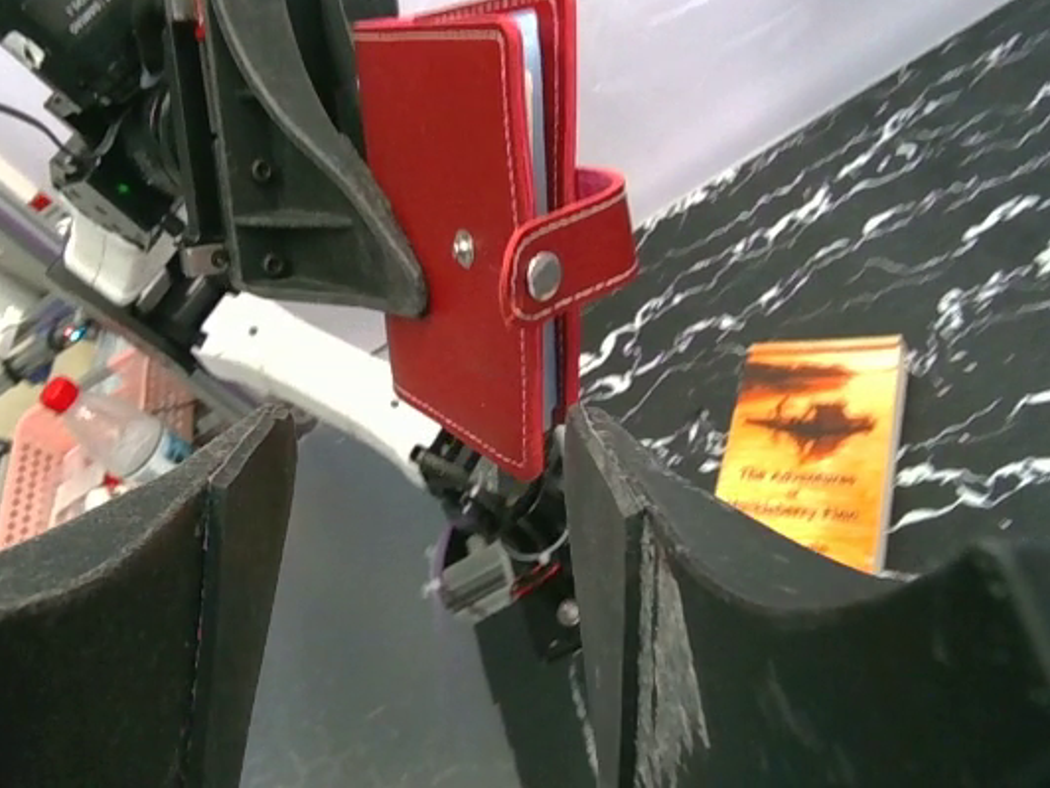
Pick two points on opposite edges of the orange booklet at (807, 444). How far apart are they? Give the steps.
True size ≈ 10.7 cm
Opposite edges: (729, 436), (895, 455)
Size in pixels = √((895 - 729)² + (455 - 436)²) = 167 px
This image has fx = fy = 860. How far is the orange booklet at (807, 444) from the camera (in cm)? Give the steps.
Depth = focal length × true size / size in pixels = 860 × 10.7 / 167 = 55.1 cm
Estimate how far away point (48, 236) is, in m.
0.705
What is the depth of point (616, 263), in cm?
19.0
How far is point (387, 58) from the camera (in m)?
0.214
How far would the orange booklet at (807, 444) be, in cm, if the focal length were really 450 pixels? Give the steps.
Depth = focal length × true size / size in pixels = 450 × 10.7 / 167 = 28.8 cm
